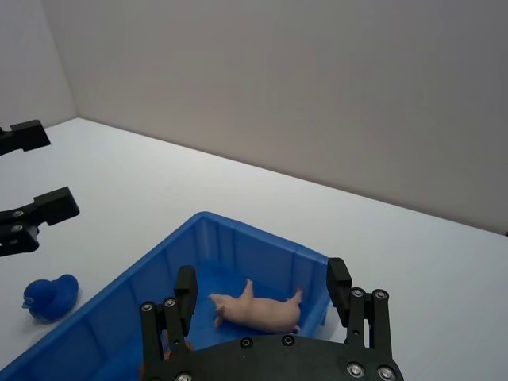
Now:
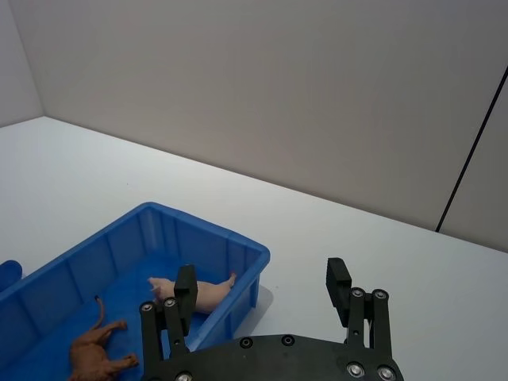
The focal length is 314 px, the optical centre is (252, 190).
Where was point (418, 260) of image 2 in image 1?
[496, 272]
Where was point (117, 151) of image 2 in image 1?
[155, 153]
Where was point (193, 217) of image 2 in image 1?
[253, 229]
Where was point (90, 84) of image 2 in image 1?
[125, 85]
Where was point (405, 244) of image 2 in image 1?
[477, 252]
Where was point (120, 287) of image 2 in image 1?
hidden
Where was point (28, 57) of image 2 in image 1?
[64, 60]
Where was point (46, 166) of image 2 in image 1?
[87, 170]
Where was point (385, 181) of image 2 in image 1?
[450, 183]
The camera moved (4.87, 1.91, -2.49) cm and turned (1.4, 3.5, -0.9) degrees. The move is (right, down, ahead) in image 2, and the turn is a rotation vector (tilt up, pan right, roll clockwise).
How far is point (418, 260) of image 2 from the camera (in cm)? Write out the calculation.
In image 1: (496, 272)
Lens distortion: small
Corrected for the turn = (496, 272) rotated by (-1.4, -3.5, 0.9) degrees = (467, 280)
Parallax in x = 467 - 418 = 49 px
Pixels from centre = 467 - 252 = 215 px
Depth = (focal length * move right - pixels from centre * move ahead) / parallax = (314 * 4.87 - 215 * (-2.49)) / 49 = (1529.18 - (-535.35)) / 49 = 2064.53 / 49 = 42.1 cm
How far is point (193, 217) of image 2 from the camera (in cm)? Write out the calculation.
In image 1: (253, 229)
Lens distortion: small
Corrected for the turn = (253, 229) rotated by (-1.4, -3.5, 0.9) degrees = (233, 237)
Parallax in x = 233 - 193 = 40 px
Pixels from centre = 233 - 252 = -19 px
Depth = (focal length * move right - pixels from centre * move ahead) / parallax = (314 * 4.87 - (-19) * (-2.49)) / 40 = (1529.18 - 47.31) / 40 = 1481.87 / 40 = 37.0 cm
